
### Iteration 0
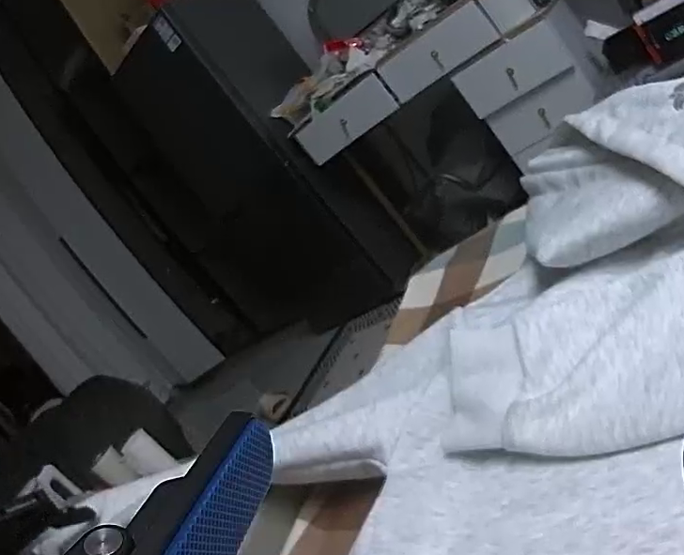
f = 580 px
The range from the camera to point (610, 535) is 23 cm.
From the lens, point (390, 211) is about 209 cm away.
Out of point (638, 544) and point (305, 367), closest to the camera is point (638, 544).

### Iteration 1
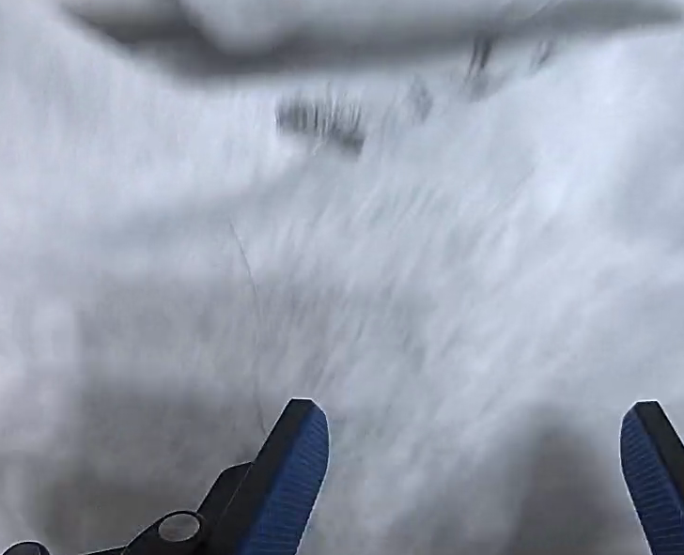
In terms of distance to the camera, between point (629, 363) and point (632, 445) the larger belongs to point (629, 363).
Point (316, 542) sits 13 cm from the camera.
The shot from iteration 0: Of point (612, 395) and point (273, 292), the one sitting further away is point (273, 292).

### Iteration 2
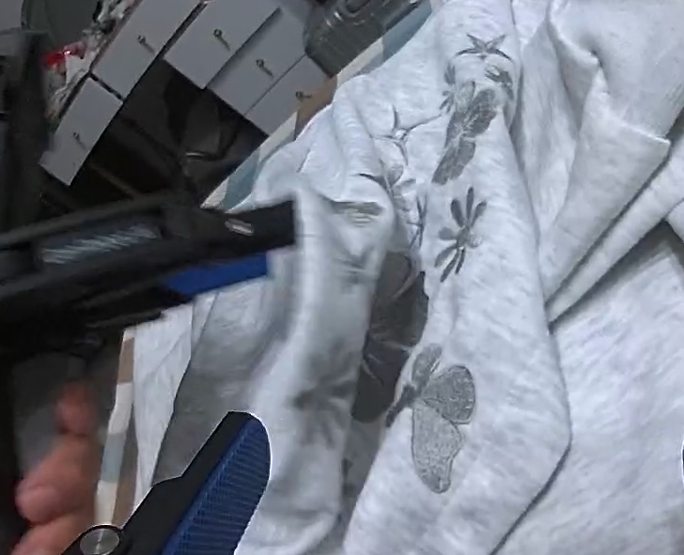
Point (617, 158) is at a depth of 17 cm.

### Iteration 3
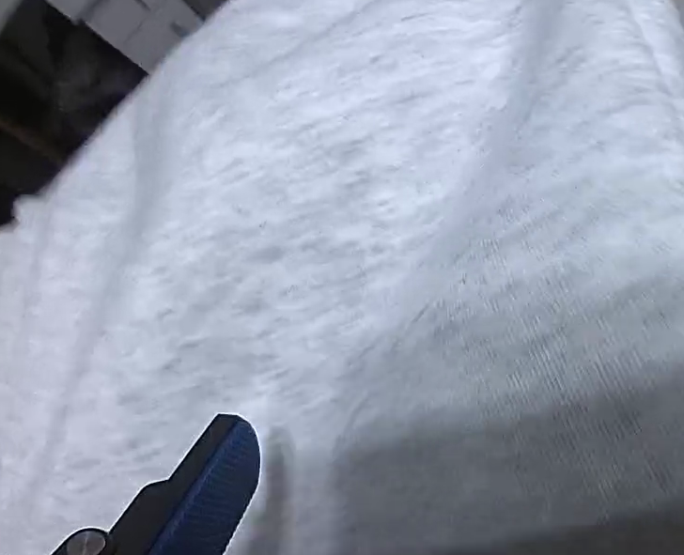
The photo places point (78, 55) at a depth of 149 cm.
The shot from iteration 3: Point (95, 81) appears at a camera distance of 150 cm.
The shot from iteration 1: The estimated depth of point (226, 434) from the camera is 15 cm.
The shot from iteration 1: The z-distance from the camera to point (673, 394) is 13 cm.
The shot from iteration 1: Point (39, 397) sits 16 cm from the camera.
